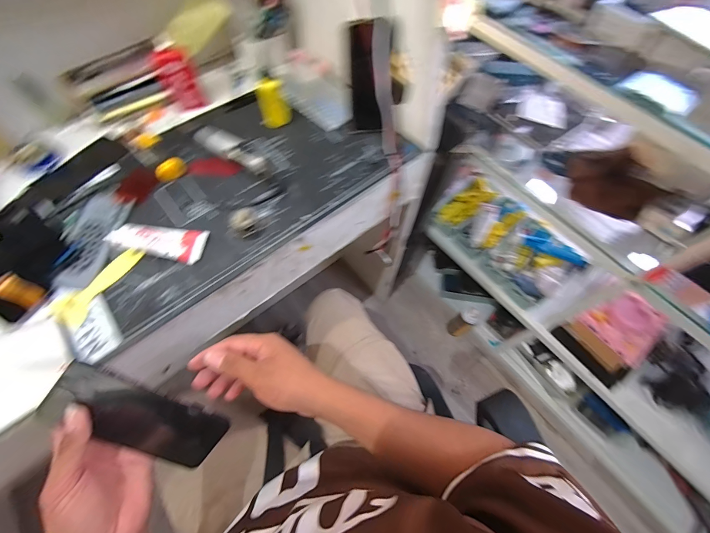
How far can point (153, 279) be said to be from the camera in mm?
428

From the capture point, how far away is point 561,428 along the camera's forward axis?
1031 millimetres

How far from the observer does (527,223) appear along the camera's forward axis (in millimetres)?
993

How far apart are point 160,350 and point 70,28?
1.751 ft

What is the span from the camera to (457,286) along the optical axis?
118.1cm

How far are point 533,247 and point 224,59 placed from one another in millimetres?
935

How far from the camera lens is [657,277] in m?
0.561

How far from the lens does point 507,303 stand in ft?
3.081

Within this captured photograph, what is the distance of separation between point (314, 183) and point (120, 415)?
1.310ft

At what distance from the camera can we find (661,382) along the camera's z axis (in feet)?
2.647

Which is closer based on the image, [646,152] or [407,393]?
[407,393]

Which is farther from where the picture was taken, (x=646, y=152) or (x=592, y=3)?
(x=646, y=152)

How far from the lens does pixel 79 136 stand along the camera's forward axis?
54.1cm

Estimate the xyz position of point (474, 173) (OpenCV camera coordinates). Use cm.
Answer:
(42.4, -32.8, 109.3)

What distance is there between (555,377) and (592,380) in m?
0.192

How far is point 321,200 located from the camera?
496mm

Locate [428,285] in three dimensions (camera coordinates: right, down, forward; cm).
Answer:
(29.4, 7.6, 123.2)

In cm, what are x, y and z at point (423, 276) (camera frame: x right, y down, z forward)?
(27.9, 4.1, 124.4)

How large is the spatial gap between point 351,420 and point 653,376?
3.104 feet

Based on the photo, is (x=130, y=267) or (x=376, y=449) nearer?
(x=376, y=449)

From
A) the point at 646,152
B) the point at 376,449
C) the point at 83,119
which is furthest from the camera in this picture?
the point at 646,152

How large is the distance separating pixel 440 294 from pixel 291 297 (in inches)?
23.75

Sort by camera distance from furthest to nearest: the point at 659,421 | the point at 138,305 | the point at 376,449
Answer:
1. the point at 659,421
2. the point at 138,305
3. the point at 376,449
